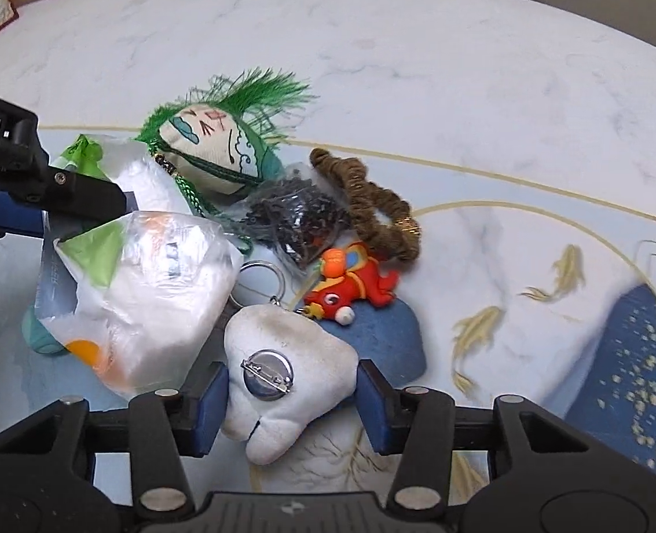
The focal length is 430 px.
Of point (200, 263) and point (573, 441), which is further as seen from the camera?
point (200, 263)

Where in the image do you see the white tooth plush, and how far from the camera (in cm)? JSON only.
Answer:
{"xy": [287, 368], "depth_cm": 13.4}

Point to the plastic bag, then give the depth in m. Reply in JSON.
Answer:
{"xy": [147, 299], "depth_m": 0.150}

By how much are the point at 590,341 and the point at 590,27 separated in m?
0.38

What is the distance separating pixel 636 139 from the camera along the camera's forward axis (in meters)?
0.27

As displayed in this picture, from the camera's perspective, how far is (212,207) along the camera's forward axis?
22.8cm

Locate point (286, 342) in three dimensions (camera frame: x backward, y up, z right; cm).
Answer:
(-13.8, -2.4, -1.3)

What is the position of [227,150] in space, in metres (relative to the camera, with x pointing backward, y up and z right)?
(-0.215, 0.060, -0.051)

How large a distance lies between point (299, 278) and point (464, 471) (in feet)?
0.40

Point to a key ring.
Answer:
[257, 276]

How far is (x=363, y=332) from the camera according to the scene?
0.664ft

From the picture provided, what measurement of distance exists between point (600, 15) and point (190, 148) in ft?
4.01

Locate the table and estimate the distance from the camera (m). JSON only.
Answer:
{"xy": [411, 55], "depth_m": 0.318}

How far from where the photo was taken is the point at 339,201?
211 mm

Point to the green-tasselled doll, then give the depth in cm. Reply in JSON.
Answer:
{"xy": [213, 153], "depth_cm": 21.2}

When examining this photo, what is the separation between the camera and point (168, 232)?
0.16 meters

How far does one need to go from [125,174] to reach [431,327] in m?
0.16

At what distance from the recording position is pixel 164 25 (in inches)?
14.62

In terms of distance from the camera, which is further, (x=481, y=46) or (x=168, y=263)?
(x=481, y=46)

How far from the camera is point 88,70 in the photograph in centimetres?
34.1

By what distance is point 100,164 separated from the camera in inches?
6.90

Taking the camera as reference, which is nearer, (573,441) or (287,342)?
(573,441)
